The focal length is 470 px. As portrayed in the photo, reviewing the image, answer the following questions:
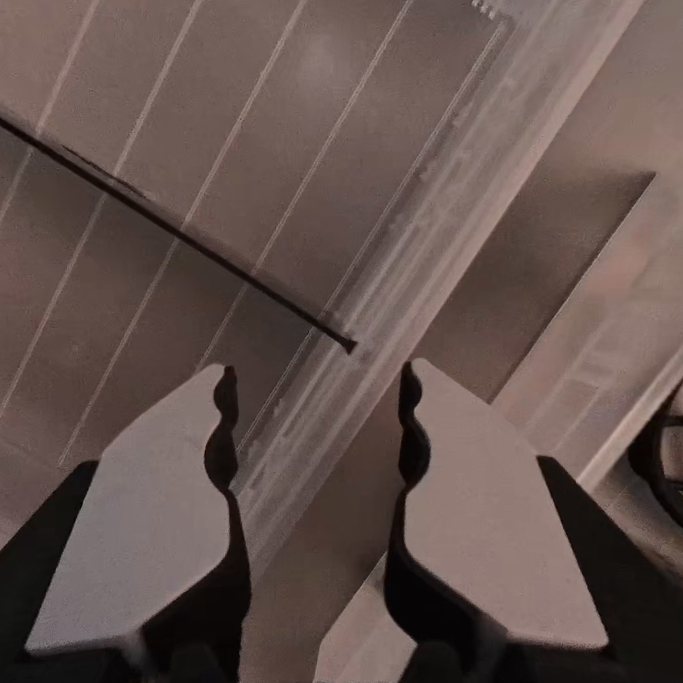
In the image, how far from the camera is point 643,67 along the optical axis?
203 millimetres

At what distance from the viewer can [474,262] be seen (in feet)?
0.687

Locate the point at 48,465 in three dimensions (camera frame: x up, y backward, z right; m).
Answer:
(-0.062, -0.215, -0.142)

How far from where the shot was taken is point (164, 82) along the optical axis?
0.658 ft

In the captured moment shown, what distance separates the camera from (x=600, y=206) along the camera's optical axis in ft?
0.683

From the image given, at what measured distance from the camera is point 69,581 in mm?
64

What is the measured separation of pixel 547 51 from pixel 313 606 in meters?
0.242

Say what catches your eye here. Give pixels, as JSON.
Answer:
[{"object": "clear plastic bin", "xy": [185, 124]}]

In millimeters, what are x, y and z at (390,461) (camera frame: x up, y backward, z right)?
(-58, -218, 22)

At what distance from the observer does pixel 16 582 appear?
6.3 cm

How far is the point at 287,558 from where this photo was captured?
0.728 ft

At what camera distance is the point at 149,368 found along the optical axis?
0.695 ft
